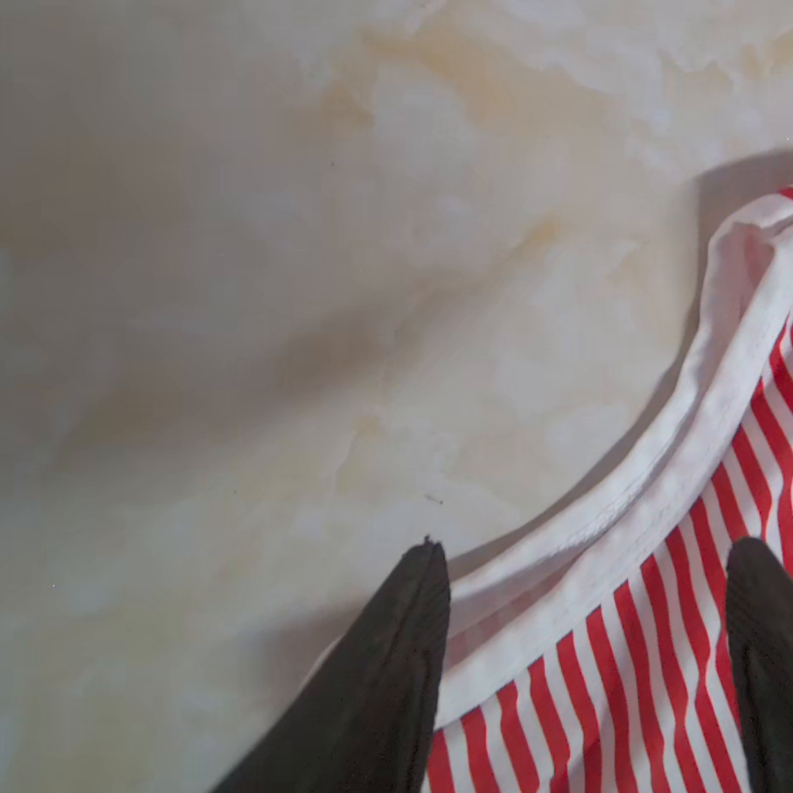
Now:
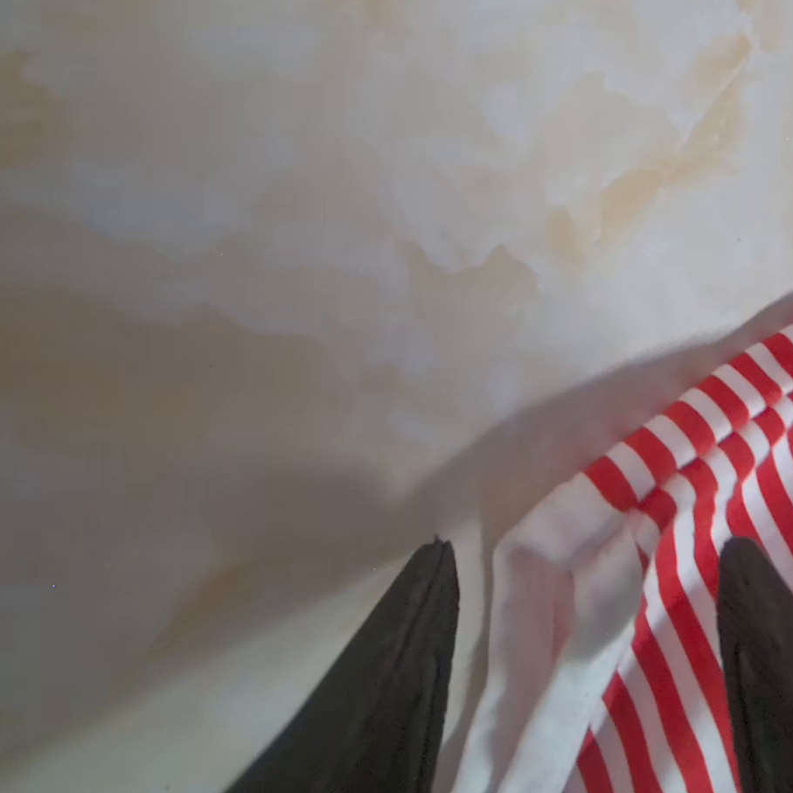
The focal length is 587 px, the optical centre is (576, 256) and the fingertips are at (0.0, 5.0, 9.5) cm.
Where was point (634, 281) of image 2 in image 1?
out of view
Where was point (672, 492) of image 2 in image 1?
out of view
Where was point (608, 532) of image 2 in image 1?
out of view
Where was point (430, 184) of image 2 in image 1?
[677, 18]
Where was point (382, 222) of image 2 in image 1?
[649, 35]
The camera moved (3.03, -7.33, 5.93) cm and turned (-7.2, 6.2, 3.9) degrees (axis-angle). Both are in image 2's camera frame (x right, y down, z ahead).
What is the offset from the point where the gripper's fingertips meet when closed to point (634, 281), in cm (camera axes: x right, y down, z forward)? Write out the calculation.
Match in image 1: out of view, so can't triangulate
Depth by eye ≈ 11.3 cm
Right of the camera = (x - centre x) * depth / focal length = (634 - 576) * 11.3 / 587 = 1.1 cm
Down from the camera = (y - centre y) * depth / focal length = (281 - 256) * 11.3 / 587 = 0.5 cm
Offset = (right, down, depth) - fingertips = (1.1, 0.5, 11.3) - (0.0, 5.0, 9.5) = (1.1, -4.5, 1.8) cm
Between the fingers? no
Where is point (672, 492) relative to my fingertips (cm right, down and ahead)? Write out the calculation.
Match in image 1: out of view, so can't triangulate
Depth by eye ≈ 10.9 cm
Right of the camera ≈ 1.8 cm
Down from the camera ≈ 4.1 cm
Offset = (right, down, depth) - fingertips = (1.8, 4.1, 10.9) - (0.0, 5.0, 9.5) = (1.8, -0.9, 1.4) cm
Between the fingers? no
